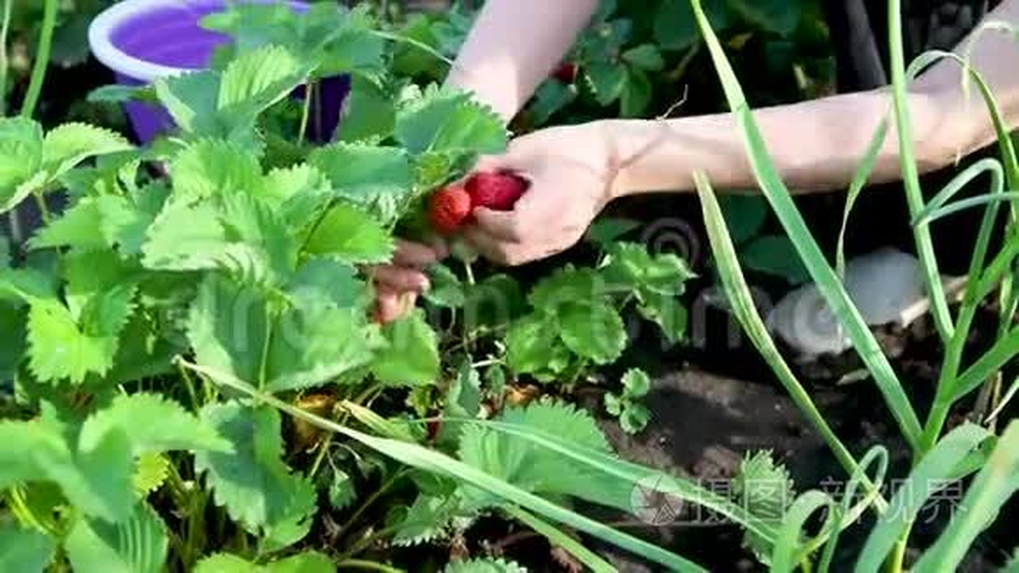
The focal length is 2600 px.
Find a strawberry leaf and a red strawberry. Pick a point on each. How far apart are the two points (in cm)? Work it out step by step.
Strawberry leaf: at (253, 470), depth: about 146.1 cm
Red strawberry: at (496, 190), depth: about 160.7 cm
Gap across the image: about 21.1 cm
Depth gap = 160.7 - 146.1 = 14.6 cm
Distance = sqrt(gap across the image^2 + depth gap^2) = sqrt(21.1^2 + 14.6^2) = 25.7 cm
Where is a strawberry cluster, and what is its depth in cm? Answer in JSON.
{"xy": [473, 197], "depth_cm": 160.5}
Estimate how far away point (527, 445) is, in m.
1.522
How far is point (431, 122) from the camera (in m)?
1.574
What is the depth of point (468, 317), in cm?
183.6
